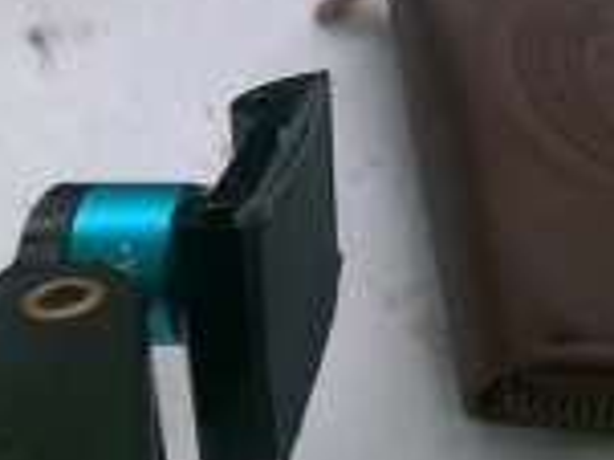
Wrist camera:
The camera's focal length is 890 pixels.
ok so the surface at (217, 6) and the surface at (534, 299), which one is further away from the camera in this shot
surface at (217, 6)
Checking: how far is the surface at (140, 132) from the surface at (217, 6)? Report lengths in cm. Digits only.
4.1
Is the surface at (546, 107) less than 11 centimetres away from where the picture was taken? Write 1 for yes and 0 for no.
0
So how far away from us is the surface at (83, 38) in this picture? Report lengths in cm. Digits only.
19.1
